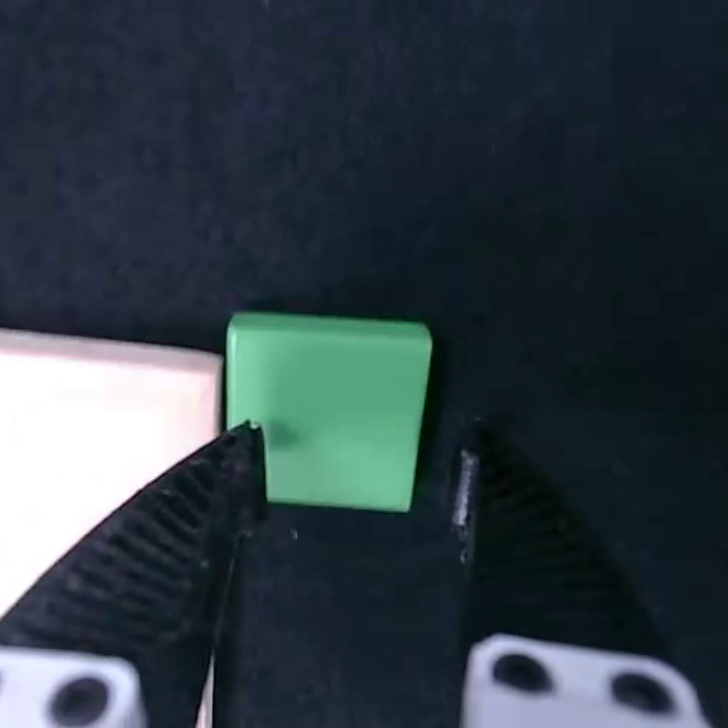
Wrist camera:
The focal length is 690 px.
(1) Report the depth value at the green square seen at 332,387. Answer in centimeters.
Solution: about 12.5 centimeters
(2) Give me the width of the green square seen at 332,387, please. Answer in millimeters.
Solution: about 36 millimeters
